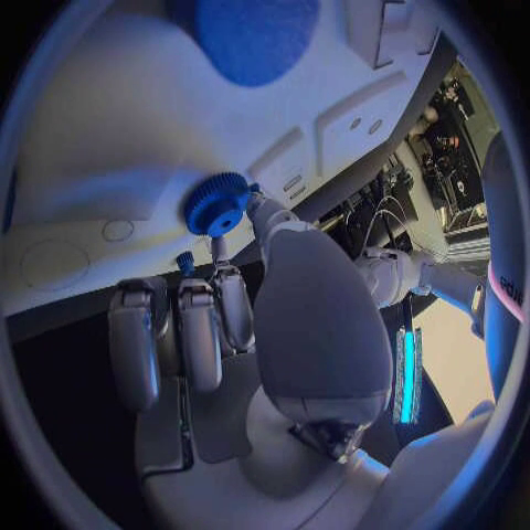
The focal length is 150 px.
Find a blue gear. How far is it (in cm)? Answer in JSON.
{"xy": [218, 204], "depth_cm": 11.1}
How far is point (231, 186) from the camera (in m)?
0.106
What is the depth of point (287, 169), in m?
0.130
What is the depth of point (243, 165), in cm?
10.6
